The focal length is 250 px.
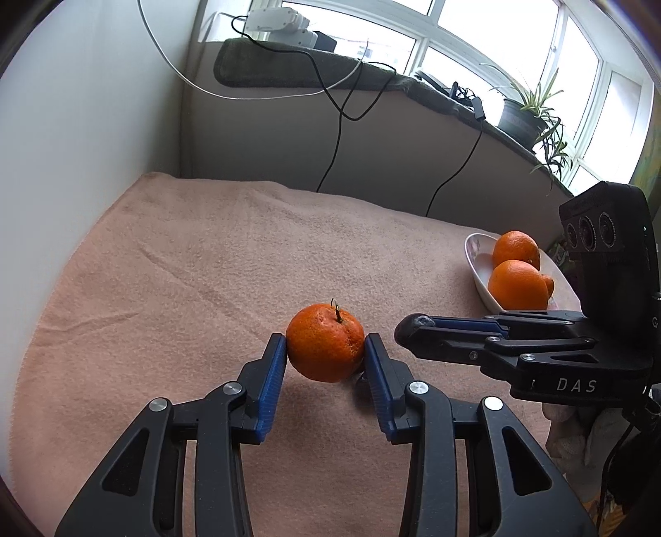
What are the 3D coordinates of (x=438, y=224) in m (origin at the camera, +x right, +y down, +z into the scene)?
(0.167, -0.074, 0.346)

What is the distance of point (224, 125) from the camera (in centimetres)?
34.2

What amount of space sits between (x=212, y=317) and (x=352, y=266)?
0.418ft

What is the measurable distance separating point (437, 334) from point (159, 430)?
13.7 centimetres

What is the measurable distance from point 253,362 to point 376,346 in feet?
0.173

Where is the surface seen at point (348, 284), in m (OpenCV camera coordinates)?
(0.019, 0.008, 0.211)

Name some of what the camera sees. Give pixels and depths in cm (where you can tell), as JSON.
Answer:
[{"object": "stemmed tangerine", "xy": [324, 347], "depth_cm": 11.0}, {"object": "potted plant", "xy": [525, 115]}, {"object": "plate", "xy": [474, 256]}, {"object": "pink cloth", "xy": [206, 269], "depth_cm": 18.2}]

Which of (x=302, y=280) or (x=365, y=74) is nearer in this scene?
(x=302, y=280)

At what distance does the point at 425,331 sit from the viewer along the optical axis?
135mm

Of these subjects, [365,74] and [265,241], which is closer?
[265,241]

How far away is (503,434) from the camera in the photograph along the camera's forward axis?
5.1 cm

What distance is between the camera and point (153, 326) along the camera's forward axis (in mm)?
136

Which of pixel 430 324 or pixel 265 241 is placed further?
pixel 265 241

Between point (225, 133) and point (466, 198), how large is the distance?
20.08 inches

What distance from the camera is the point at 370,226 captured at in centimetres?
28.0

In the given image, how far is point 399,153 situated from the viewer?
0.408 meters

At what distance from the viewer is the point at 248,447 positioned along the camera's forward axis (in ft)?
0.345

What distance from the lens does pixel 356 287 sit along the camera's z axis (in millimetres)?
211
